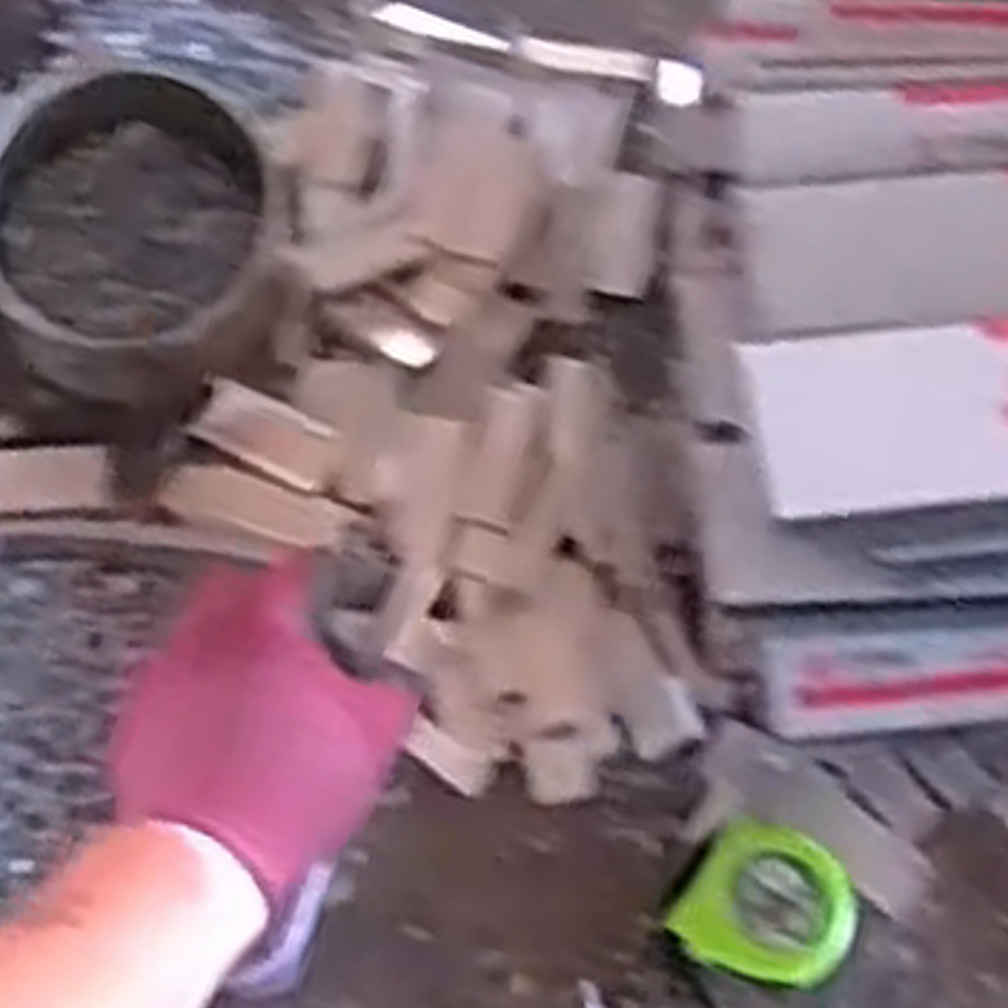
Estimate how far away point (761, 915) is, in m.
0.801
